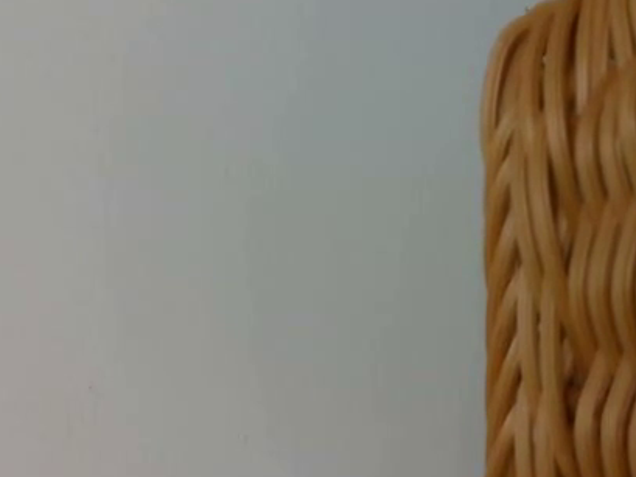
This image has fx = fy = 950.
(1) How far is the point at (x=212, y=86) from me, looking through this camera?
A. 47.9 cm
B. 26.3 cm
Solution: B
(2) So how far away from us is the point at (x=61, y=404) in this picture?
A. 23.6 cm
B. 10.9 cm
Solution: A
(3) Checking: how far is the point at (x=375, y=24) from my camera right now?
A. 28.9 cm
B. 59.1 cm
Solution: A
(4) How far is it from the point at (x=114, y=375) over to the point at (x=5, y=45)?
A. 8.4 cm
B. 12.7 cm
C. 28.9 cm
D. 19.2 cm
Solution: A
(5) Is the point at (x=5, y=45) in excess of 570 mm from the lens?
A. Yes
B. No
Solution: B
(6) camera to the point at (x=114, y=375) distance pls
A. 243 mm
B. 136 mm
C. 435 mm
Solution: A
